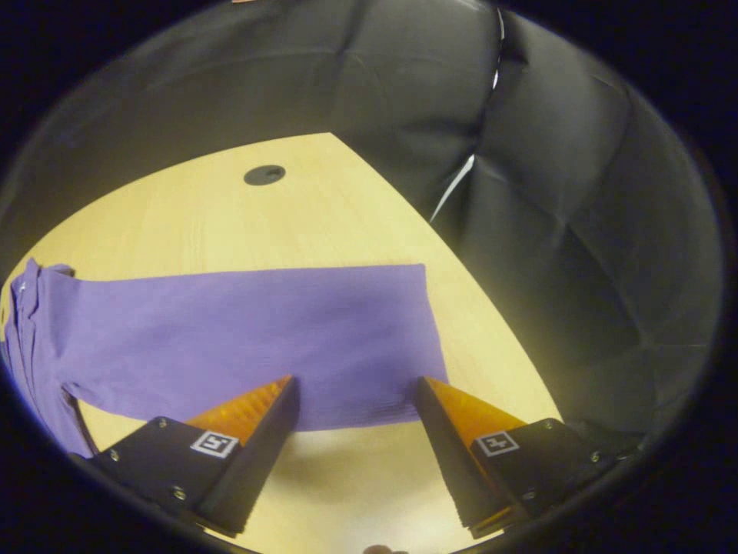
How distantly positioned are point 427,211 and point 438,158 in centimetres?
20.8

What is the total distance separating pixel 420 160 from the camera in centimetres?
49.0

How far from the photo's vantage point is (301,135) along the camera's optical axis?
0.37 m

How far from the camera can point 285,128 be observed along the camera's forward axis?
33.8cm

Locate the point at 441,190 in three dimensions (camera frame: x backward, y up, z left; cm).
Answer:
(-61.2, 26.6, -19.9)

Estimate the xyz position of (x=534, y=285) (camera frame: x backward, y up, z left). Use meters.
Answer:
(-0.458, -0.019, -0.367)

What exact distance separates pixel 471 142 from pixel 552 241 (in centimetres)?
30.5

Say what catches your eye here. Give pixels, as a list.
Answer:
- purple garment (36, 323)

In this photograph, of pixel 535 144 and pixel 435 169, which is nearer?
pixel 535 144

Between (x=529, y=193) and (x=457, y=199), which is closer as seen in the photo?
(x=529, y=193)

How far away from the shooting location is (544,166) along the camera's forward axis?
0.33 m

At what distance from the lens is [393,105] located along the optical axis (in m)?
0.34

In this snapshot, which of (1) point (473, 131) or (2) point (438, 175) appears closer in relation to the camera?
(1) point (473, 131)

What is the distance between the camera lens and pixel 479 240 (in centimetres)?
52.1

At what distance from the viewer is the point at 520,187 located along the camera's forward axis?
1.348ft

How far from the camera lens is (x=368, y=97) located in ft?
1.03

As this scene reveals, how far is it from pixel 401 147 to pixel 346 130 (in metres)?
0.12

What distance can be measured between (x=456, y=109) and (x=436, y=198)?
311 mm
